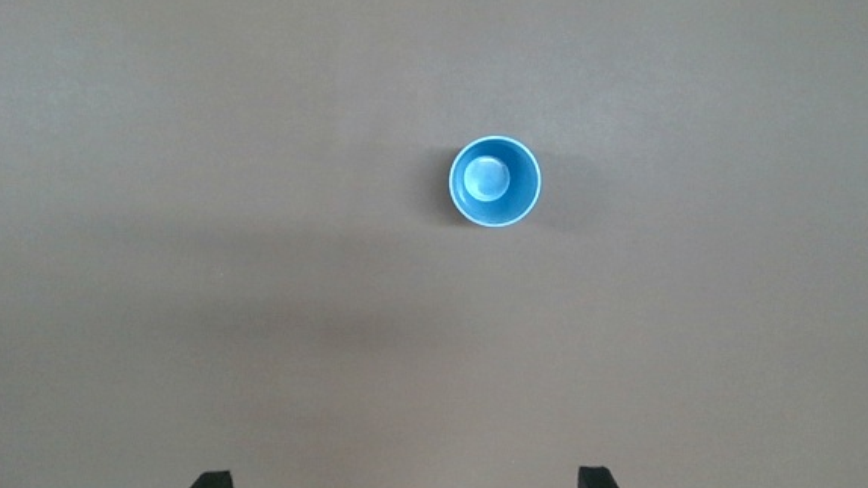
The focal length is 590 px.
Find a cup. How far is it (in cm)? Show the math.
Location: (493, 180)
Endpoints: (495, 136), (495, 225)
Apparent span = 225 - 136 = 89 px
Actual span ≈ 8.5 cm
Distance = focal length * actual span / apparent span = 590 * 8.5 / 89 = 56.3 cm
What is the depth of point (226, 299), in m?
0.635
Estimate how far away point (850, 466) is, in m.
0.657
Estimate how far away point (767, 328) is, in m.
0.631
